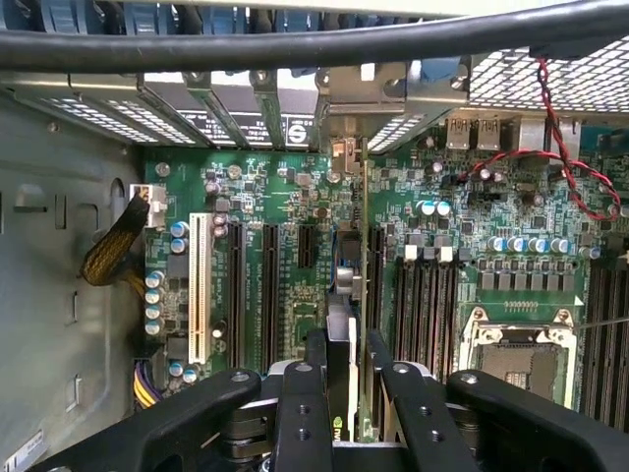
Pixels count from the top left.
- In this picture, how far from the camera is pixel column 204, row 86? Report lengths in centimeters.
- About 11.9 centimeters
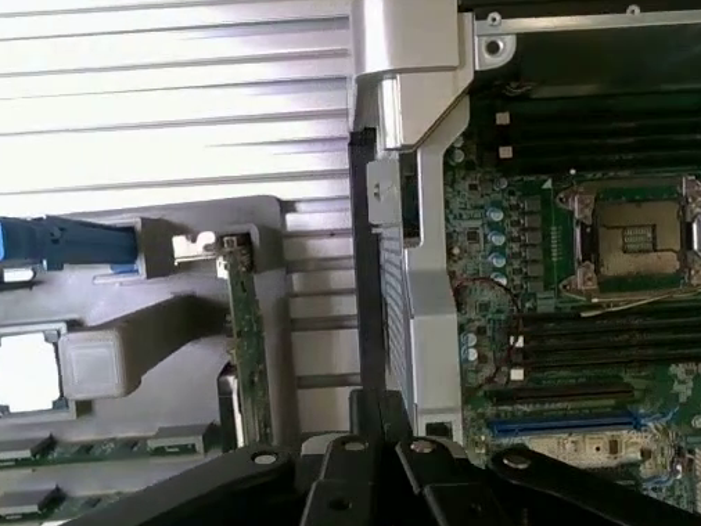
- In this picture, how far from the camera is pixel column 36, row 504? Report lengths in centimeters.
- About 34.2 centimeters
